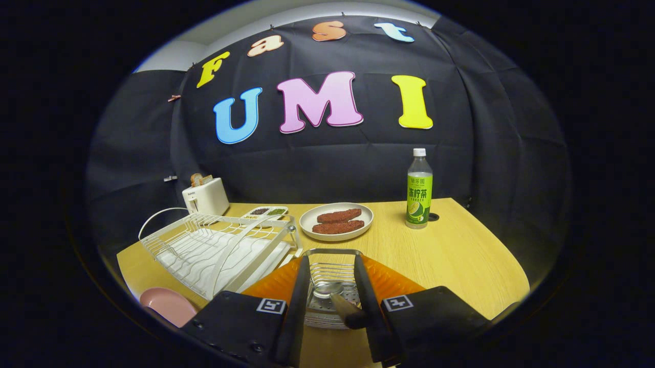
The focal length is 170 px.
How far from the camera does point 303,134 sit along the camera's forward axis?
0.643 meters

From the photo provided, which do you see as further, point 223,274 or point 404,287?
point 223,274

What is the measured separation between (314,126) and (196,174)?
552 millimetres

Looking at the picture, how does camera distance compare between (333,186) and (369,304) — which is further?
(333,186)

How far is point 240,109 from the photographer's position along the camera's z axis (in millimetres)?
639

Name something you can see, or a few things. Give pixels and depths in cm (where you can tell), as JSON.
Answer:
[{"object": "beige plate", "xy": [336, 222], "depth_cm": 44.1}, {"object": "white dish rack", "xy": [215, 245], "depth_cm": 34.0}, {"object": "white toaster", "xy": [205, 196], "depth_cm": 47.5}, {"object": "spoon", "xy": [339, 302]}, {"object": "orange mat", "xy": [394, 283], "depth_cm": 8.8}, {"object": "small seasoning tray", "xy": [268, 211]}]

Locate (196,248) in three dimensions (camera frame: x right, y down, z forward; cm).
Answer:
(-37.0, 17.9, 31.7)

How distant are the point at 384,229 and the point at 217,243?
443 millimetres

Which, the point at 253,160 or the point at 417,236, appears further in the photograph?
the point at 253,160

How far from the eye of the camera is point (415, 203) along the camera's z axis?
349mm

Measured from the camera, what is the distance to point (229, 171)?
748mm

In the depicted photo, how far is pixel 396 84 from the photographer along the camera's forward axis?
529 mm

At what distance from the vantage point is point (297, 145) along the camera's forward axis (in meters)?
0.661

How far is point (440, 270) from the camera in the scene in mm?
211

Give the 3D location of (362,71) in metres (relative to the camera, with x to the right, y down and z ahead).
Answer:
(0.127, -0.586, 0.530)

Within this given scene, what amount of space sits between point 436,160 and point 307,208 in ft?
1.902

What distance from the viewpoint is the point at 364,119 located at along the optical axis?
0.596m

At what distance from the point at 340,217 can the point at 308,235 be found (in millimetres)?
106
